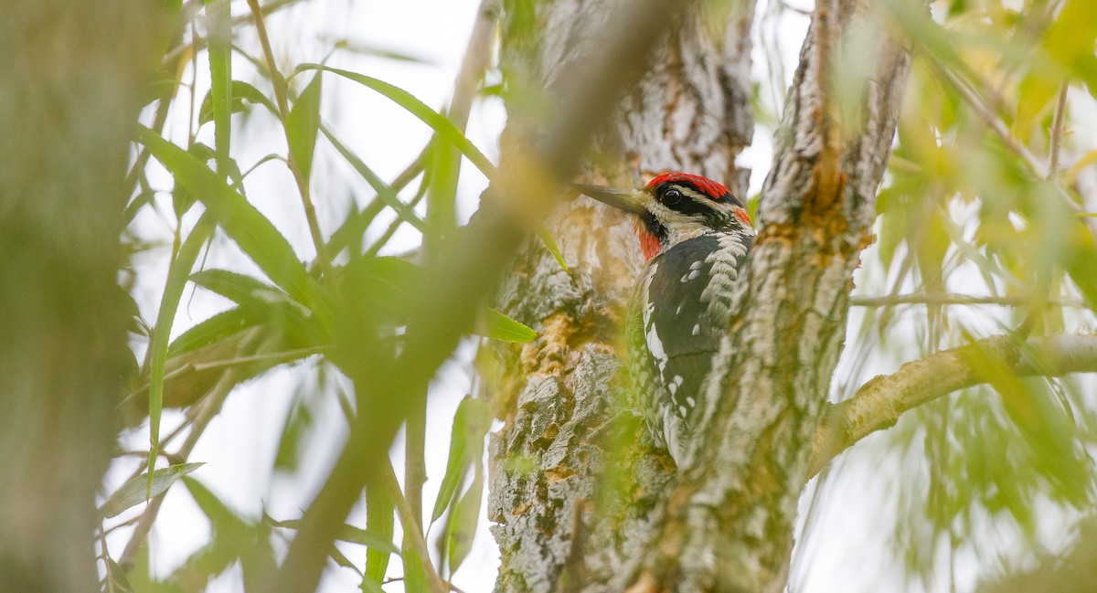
From one end to the other, the narrow willow leaf at pixel (165, 330) is roughly 9.3 centimetres.
Looking through the camera, the thin twig at pixel (953, 300) is about 43.1 centimetres away.
Looking at the narrow willow leaf at pixel (165, 330) and the woodpecker, the one further back is the woodpecker.
